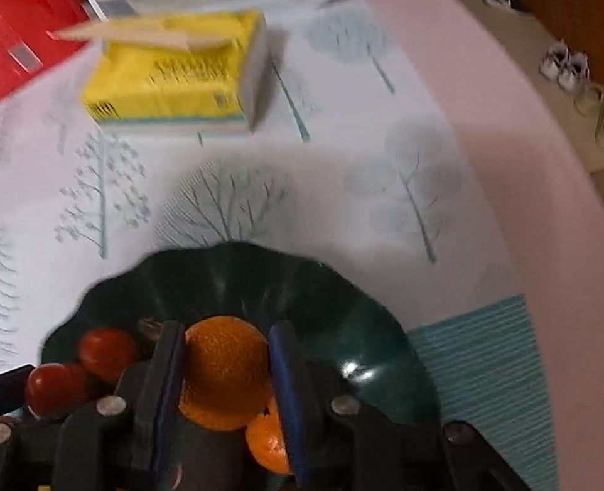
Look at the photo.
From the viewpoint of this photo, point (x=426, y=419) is 16.7 centimetres away.
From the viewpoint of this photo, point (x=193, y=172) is 26.3 centimetres away.
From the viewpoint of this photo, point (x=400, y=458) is 6.7 centimetres away.
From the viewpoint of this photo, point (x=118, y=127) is 27.5 centimetres away.
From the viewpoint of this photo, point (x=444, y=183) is 24.6 centimetres away.
